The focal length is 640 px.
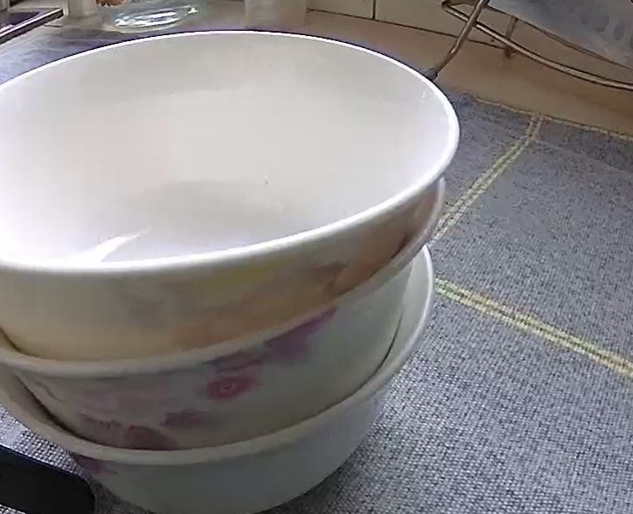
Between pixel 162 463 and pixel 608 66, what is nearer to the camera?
pixel 162 463

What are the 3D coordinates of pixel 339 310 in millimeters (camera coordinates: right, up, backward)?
(4, -8, -101)

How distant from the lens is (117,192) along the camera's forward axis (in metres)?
0.169

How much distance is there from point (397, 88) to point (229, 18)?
1.357 feet

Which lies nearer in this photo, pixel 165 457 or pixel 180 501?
pixel 165 457

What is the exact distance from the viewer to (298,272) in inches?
3.61

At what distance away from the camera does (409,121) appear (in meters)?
0.135

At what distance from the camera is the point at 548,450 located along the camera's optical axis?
0.550 feet

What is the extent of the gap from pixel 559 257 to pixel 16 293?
20.6 cm

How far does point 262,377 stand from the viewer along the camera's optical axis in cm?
10.2

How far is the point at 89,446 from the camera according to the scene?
11.0 centimetres

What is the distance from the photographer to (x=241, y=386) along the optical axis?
0.335ft

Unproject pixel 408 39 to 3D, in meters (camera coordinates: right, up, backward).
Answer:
(0.064, 0.163, -0.451)

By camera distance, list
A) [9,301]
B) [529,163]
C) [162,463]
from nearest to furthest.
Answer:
1. [9,301]
2. [162,463]
3. [529,163]

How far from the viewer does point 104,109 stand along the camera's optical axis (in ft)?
0.543

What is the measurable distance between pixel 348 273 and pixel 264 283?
1.6 cm

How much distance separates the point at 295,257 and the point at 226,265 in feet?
0.033

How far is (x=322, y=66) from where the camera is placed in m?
0.162

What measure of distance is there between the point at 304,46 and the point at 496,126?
19.3 cm

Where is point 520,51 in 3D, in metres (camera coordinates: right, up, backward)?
(0.130, 0.141, -0.395)

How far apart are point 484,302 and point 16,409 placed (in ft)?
0.517

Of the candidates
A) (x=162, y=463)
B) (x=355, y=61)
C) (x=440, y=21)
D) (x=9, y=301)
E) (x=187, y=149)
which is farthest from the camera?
(x=440, y=21)

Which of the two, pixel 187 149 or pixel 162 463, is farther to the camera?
pixel 187 149
